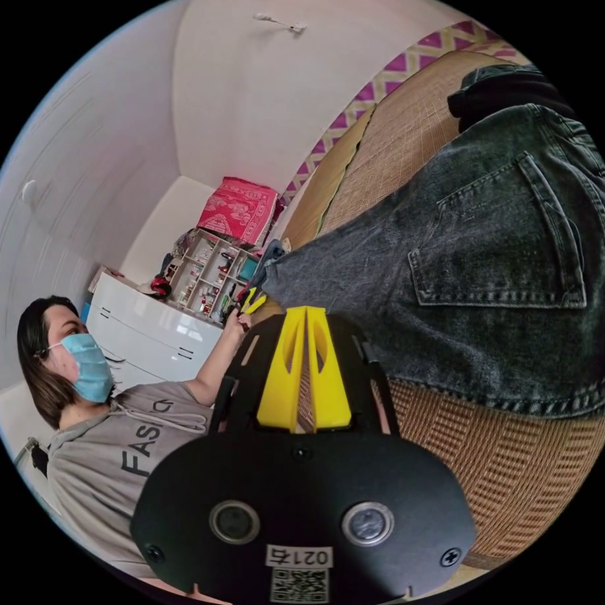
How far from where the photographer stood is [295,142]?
1.572 m

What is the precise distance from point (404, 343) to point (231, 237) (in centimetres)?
270.2

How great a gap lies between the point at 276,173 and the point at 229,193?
2.563ft

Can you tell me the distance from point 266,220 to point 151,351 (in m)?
2.252

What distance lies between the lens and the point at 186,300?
8.040ft

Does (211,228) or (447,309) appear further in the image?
(211,228)

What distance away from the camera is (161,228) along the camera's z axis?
2376 millimetres

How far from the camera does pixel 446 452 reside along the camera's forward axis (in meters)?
0.109

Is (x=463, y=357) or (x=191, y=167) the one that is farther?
(x=191, y=167)

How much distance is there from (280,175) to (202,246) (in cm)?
153.5

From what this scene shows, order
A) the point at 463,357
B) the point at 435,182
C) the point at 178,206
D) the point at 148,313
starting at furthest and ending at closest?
the point at 178,206
the point at 148,313
the point at 435,182
the point at 463,357

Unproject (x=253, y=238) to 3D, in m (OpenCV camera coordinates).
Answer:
(-0.674, -0.874, 2.437)

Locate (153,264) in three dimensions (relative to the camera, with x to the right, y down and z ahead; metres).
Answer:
(-2.290, -0.591, 2.319)

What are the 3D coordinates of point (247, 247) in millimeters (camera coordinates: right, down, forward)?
(-785, -787, 2544)

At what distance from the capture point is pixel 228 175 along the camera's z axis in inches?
91.67

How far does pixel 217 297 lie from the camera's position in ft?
8.523

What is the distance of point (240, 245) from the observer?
256.2 cm

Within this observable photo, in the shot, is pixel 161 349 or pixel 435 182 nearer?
pixel 435 182

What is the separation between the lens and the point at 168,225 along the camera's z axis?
2416 mm

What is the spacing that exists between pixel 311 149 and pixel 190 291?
2.446m

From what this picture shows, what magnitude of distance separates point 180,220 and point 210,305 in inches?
58.33

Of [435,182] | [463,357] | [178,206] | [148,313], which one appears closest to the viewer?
[463,357]

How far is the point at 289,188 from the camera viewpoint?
2279 millimetres
